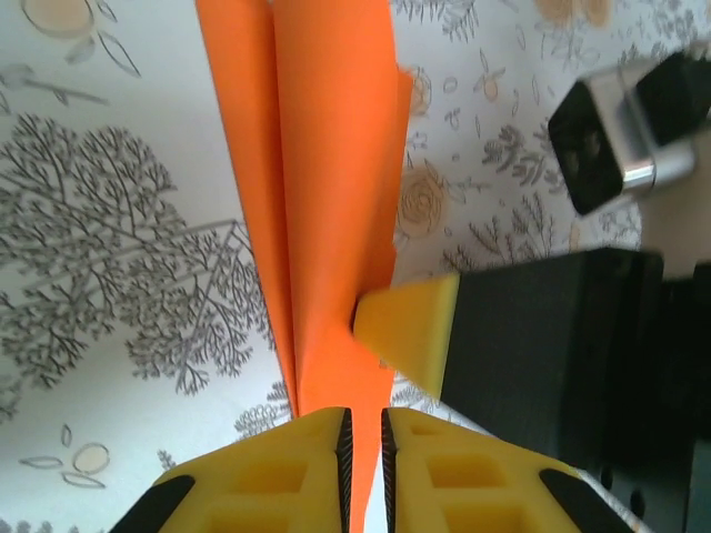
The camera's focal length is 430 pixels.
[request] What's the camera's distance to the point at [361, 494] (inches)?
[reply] 6.1 in
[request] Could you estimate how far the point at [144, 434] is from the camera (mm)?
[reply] 110 mm
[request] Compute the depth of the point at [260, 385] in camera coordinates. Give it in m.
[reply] 0.128 m
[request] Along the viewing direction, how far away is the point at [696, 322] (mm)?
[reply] 102 mm
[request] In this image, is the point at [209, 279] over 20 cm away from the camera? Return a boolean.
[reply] false
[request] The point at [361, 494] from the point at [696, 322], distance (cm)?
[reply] 11.8 cm
